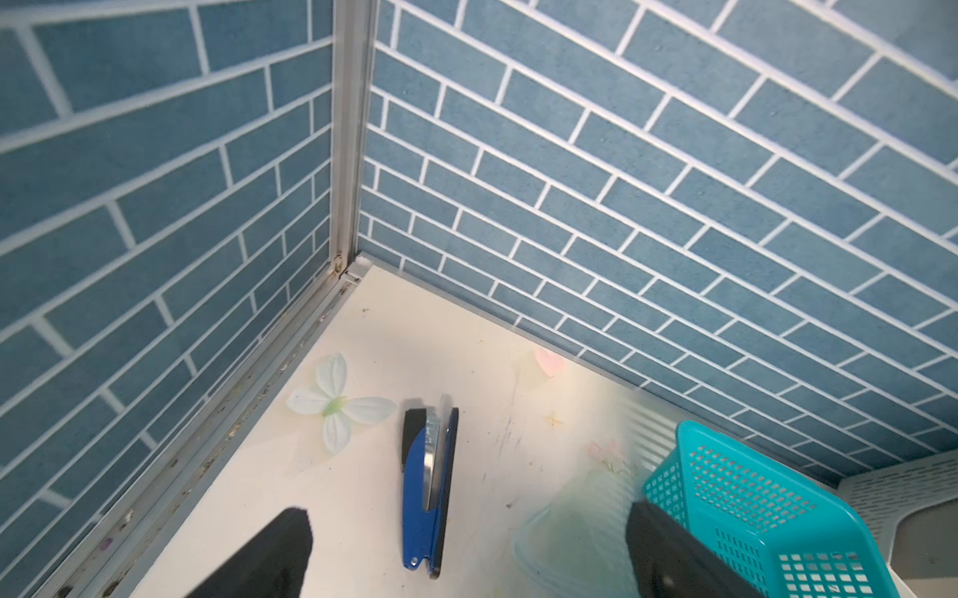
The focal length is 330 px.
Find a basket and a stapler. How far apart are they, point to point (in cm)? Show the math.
Basket: at (786, 534), depth: about 43.4 cm
Stapler: at (424, 514), depth: about 33.0 cm
Offset in the image plane: about 46.6 cm
Depth offset = 43.4 - 33.0 = 10.4 cm
Distance = sqrt(offset in the image plane^2 + depth offset^2) = sqrt(46.6^2 + 10.4^2) = 47.7 cm
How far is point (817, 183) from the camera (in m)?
0.337
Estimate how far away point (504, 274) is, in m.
0.523
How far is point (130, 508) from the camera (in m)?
0.317
